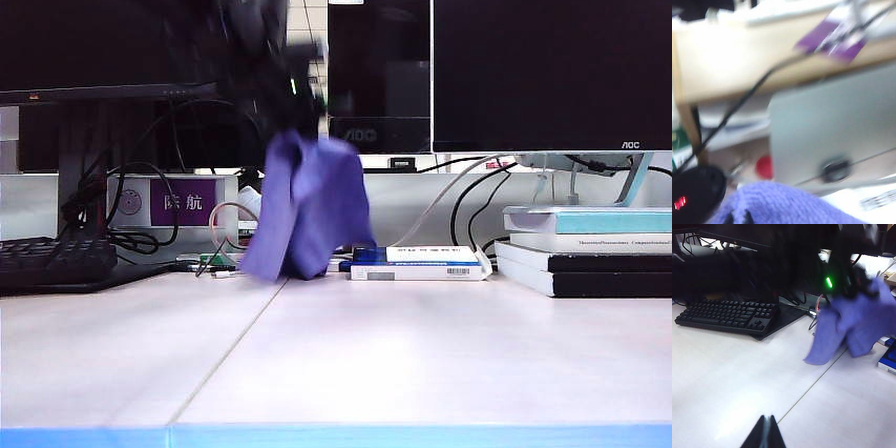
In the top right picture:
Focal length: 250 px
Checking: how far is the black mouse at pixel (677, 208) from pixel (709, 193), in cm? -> approx 3.6 cm
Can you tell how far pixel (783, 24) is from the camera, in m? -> Roughly 0.399 m from the viewpoint.
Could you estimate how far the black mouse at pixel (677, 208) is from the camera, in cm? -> Somewhere near 26.6 cm.
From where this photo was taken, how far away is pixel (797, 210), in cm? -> It's roughly 10.2 cm from the lens.
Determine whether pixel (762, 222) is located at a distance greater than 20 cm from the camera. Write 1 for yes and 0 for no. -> 0
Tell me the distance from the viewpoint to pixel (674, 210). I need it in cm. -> Its depth is about 26.4 cm.
